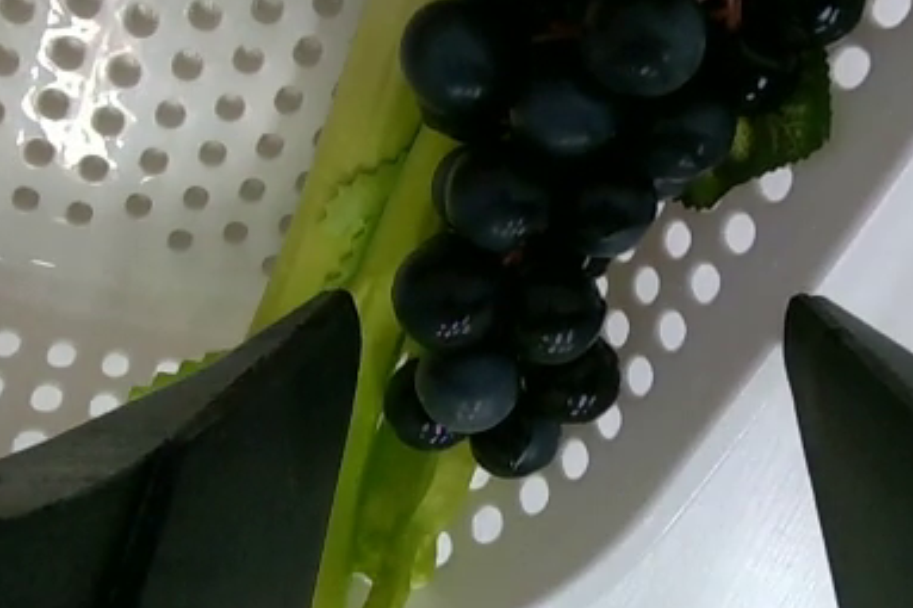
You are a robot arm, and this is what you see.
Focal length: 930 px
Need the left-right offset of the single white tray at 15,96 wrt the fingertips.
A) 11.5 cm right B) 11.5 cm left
B)
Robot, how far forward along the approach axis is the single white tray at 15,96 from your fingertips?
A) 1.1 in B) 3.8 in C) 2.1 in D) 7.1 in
C)
